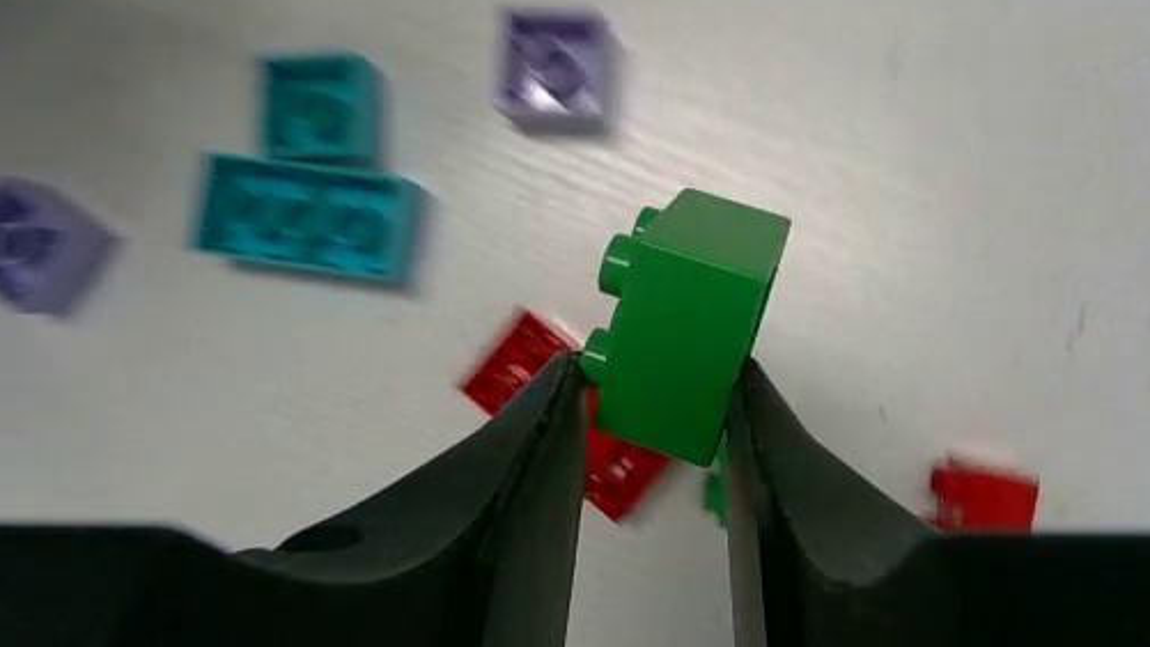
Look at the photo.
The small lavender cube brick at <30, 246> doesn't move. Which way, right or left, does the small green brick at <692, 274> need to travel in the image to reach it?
Left

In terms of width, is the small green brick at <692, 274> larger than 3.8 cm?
No

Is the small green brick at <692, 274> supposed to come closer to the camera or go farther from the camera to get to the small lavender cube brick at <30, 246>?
Farther

